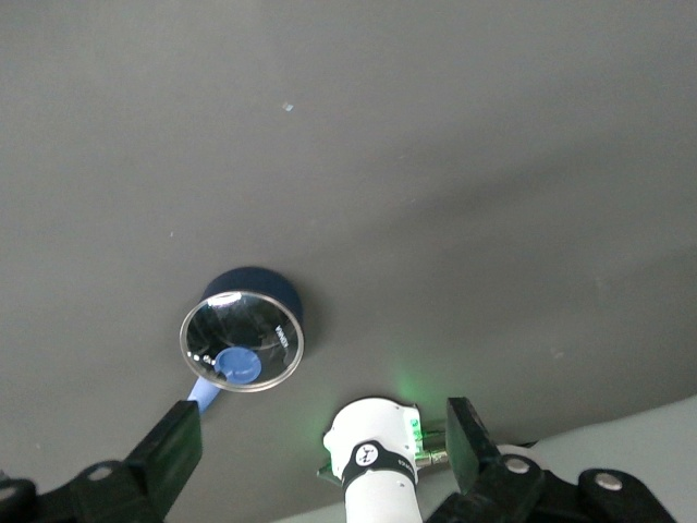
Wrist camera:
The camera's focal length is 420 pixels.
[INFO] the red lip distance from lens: No red lip in view
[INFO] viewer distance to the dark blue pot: 23.2 inches
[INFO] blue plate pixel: No blue plate in view
